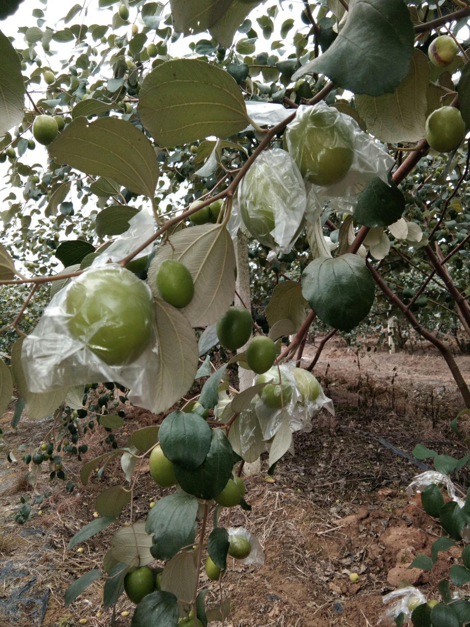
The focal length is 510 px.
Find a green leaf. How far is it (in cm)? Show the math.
Position in the image: (172, 356)
Endpoints: (167, 409), (175, 307)
Span in pixels = sqrt((175 - 167)^2 + (409 - 307)^2) = 102 px
Real span: about 7.6 cm
Distance = focal length * real span / span in pixels = 510 * 7.6 / 102 = 38.0 cm
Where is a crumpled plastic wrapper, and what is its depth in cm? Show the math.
Position in the image: (77, 359)
Endpoints: (25, 337), (157, 374)
Span in pixels = sqrt((157 - 25)^2 + (374 - 337)^2) = 137 px
Real span: about 9.6 cm
Distance = focal length * real span / span in pixels = 510 * 9.6 / 137 = 35.7 cm
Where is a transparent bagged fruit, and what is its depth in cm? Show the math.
Position in the image: (333, 156)
Endpoints: (298, 108), (359, 191)
Span in pixels = sqrt((359 - 298)^2 + (191 - 108)^2) = 103 px
Real span: about 8.5 cm
Distance = focal length * real span / span in pixels = 510 * 8.5 / 103 = 42.1 cm
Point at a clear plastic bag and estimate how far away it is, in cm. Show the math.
Position in the image: (95, 344)
Endpoints: (21, 362), (154, 318)
Span in pixels = sqrt((154 - 21)^2 + (362 - 318)^2) = 140 px
Real span: about 9.6 cm
Distance = focal length * real span / span in pixels = 510 * 9.6 / 140 = 35.0 cm
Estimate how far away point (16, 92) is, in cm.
38.9
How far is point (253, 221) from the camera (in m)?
0.430
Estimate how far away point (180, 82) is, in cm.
37.1
